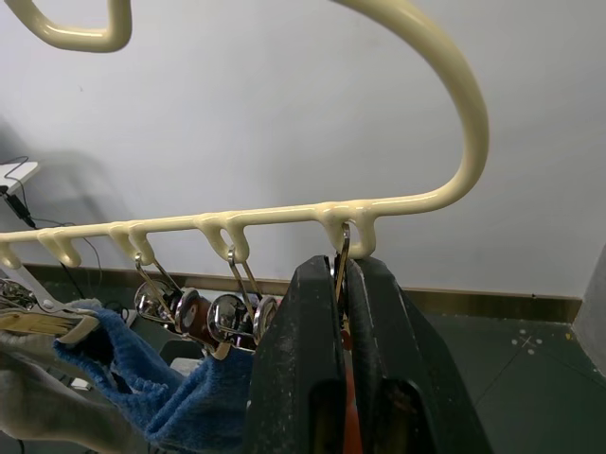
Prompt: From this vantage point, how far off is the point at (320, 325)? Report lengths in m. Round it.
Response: 0.07 meters

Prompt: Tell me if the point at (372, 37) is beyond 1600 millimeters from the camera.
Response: nope

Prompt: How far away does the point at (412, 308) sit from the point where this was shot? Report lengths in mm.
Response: 74 millimeters

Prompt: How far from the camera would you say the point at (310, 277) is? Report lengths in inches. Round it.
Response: 3 inches

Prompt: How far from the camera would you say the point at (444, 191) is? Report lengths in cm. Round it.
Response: 10 centimeters

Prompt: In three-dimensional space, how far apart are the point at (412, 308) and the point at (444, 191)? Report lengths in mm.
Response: 38 millimeters

